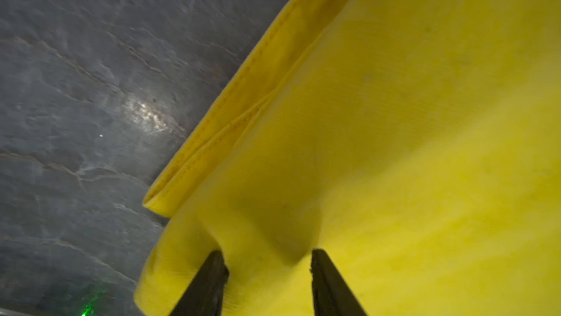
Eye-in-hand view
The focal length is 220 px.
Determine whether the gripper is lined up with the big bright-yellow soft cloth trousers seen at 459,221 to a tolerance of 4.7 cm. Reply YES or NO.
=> NO.
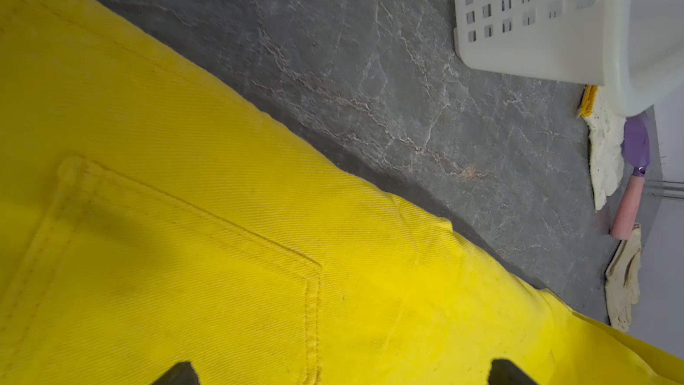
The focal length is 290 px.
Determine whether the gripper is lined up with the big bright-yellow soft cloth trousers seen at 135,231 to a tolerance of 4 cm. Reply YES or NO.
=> NO.
